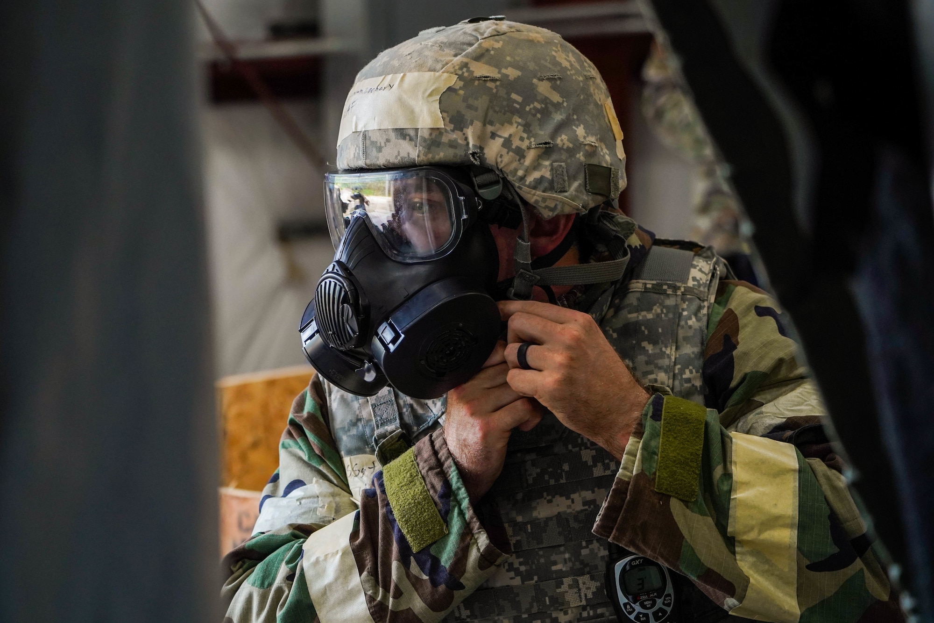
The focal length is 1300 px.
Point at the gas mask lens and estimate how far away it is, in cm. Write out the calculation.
Position in the image: (397, 211)
Edges: (325, 194), (459, 225)
Size in the image = √((459 − 325)² + (225 − 194)²) = 138 px
Real size ≈ 11.9 cm
Depth = focal length × real size ÷ size in the image = 1300 × 11.9 ÷ 138 = 112.1 cm
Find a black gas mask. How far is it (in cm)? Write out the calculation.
Position in the image: (417, 279)
Edges: (316, 368), (512, 192)
Size in the image = √((512 − 316)² + (368 − 192)²) = 263 px
Real size ≈ 22.6 cm
Depth = focal length × real size ÷ size in the image = 1300 × 22.6 ÷ 263 = 111.7 cm
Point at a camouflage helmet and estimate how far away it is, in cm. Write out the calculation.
Position in the image: (491, 113)
Edges: (354, 88), (620, 139)
Size in the image = √((620 − 354)² + (139 − 88)²) = 271 px
Real size ≈ 23.7 cm
Depth = focal length × real size ÷ size in the image = 1300 × 23.7 ÷ 271 = 113.7 cm
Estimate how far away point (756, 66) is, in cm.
69.3
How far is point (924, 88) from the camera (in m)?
0.661
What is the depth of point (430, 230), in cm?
111.1
